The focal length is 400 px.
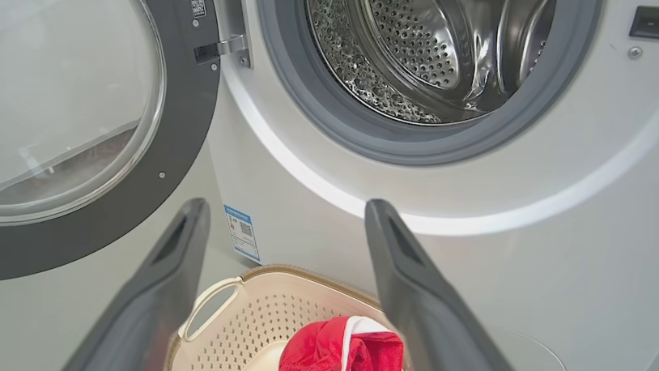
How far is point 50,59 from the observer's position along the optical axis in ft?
1.064

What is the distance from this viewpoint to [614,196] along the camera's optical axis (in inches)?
13.69

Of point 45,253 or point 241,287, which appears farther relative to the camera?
point 241,287

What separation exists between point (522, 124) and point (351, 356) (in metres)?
0.287

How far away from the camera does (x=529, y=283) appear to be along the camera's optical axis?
0.428 meters

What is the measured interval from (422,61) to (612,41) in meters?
0.464

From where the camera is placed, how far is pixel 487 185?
0.419m

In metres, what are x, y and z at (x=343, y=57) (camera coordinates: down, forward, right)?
(-0.228, 0.727, 0.023)

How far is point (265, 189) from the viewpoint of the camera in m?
0.568

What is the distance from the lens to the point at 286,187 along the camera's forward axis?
53.9cm

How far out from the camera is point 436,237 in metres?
0.454

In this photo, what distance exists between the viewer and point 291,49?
0.482 m

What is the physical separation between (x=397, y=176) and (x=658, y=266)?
23.9 cm

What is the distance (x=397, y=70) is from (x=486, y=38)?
0.508 feet

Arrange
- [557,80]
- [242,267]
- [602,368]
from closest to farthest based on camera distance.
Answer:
[557,80]
[602,368]
[242,267]

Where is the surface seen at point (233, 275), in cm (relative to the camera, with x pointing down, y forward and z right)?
(16.3, 69.6, -17.4)

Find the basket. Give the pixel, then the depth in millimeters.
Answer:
(215, 352), 492 millimeters

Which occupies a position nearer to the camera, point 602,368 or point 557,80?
point 557,80
